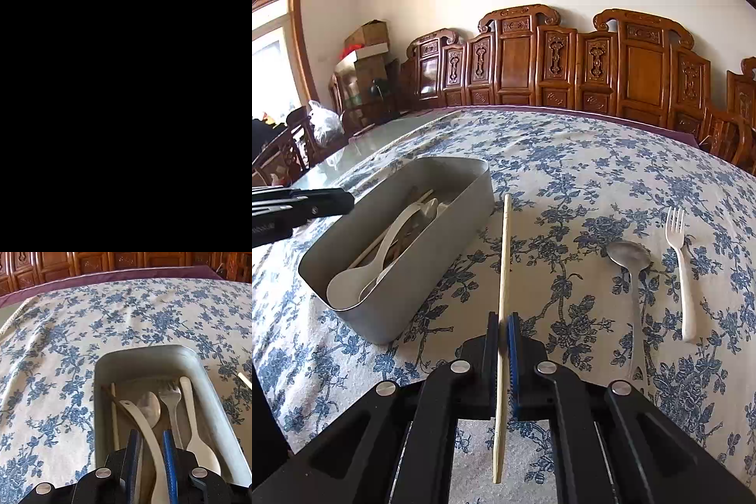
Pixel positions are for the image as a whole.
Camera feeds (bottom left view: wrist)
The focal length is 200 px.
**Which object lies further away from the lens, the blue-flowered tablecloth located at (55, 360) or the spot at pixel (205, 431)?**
The blue-flowered tablecloth located at (55, 360).

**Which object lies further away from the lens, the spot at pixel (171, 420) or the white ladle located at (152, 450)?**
The spot at pixel (171, 420).

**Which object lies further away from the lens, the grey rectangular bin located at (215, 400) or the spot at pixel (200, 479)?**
The grey rectangular bin located at (215, 400).

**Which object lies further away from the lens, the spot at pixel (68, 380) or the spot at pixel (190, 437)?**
The spot at pixel (68, 380).

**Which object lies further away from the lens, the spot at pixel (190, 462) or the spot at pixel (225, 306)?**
The spot at pixel (225, 306).

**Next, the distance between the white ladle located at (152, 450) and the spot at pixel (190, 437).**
~5.3 cm.

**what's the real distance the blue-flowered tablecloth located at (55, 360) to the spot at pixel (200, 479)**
~31.5 cm.

